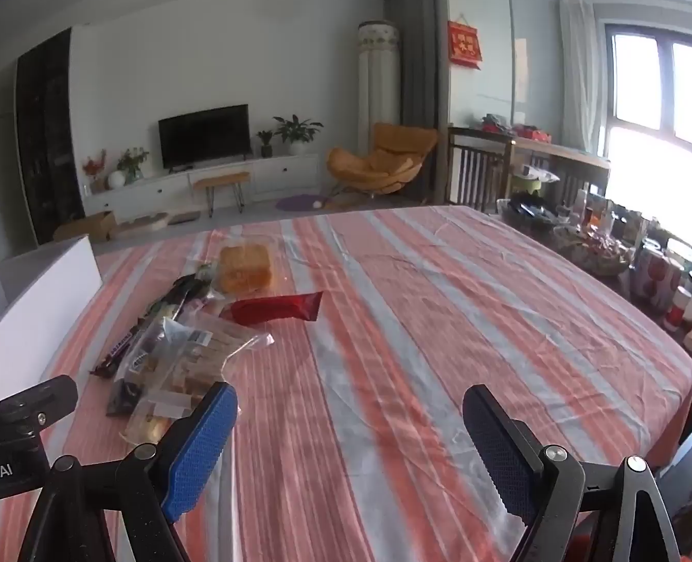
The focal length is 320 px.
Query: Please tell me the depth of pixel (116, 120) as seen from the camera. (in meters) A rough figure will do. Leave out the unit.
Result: 2.16
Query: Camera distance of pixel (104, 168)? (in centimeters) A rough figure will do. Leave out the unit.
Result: 231
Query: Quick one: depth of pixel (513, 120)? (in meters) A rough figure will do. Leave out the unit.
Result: 2.42
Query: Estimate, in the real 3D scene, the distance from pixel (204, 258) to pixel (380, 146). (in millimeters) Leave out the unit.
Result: 2326
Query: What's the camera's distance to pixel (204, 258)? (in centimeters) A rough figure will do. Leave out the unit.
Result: 55
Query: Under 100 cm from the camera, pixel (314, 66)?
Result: No
